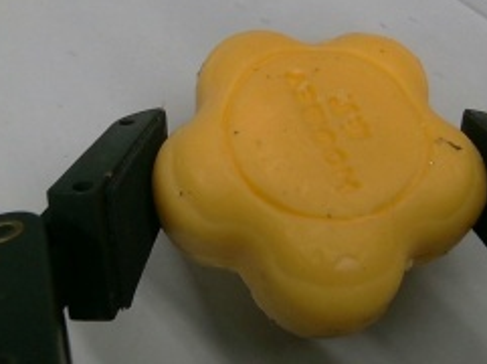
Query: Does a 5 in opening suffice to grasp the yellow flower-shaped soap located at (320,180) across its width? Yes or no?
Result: yes
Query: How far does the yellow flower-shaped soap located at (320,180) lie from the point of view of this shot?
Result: 7 cm
